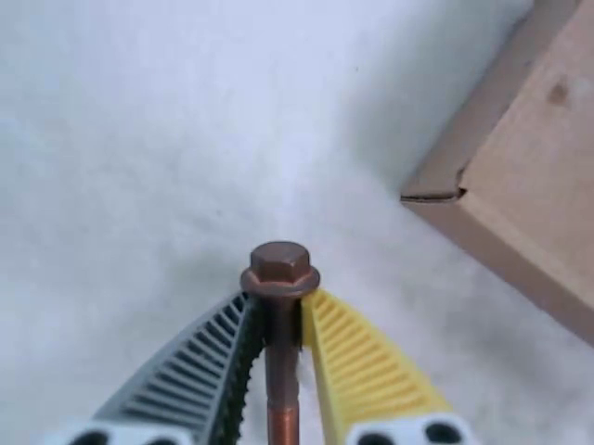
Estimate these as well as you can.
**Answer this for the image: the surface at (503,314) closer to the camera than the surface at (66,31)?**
Nope.

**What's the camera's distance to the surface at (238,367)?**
9.6 cm.

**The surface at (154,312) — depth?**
13.4 cm.

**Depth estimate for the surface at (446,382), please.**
15.4 cm.

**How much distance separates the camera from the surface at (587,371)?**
16.5 cm.

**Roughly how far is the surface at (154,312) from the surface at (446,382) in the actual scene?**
10.6 cm.

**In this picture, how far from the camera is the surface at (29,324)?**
13.0 cm.

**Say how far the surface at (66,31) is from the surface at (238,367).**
10.6 cm.

